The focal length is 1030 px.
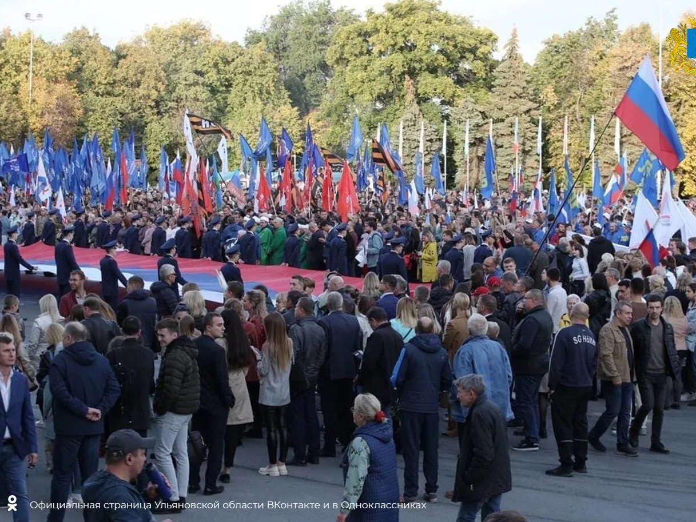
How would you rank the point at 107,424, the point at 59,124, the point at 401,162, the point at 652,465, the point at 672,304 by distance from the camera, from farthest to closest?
the point at 59,124, the point at 401,162, the point at 672,304, the point at 652,465, the point at 107,424

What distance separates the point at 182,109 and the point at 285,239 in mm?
50125

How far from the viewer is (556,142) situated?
6147 centimetres

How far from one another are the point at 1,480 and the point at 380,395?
11.9 feet

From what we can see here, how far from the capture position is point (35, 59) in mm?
71043

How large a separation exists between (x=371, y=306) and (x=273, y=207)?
20.9 m

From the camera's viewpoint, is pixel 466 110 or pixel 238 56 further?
pixel 238 56

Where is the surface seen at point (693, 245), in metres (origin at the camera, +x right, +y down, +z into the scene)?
(6.26, -0.28, 18.58)

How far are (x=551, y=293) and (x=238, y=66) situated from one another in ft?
217

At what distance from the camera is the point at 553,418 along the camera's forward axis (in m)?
10.3

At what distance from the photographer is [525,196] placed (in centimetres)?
4997

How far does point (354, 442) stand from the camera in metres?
7.04

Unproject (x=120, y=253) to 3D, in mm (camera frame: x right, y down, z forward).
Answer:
(-5892, -193, 26720)

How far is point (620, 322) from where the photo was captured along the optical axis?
1086 cm

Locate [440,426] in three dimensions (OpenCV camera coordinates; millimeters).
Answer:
(1123, 2010, 12465)

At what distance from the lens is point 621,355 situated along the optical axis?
10.9m

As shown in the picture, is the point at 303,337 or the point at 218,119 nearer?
the point at 303,337

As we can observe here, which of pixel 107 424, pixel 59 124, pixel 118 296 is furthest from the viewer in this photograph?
pixel 59 124

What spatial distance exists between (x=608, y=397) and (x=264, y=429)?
398cm

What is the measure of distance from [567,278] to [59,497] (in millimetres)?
11451

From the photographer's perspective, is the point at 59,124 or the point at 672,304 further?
the point at 59,124

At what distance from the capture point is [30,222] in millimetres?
29629

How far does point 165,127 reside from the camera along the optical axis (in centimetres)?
7158
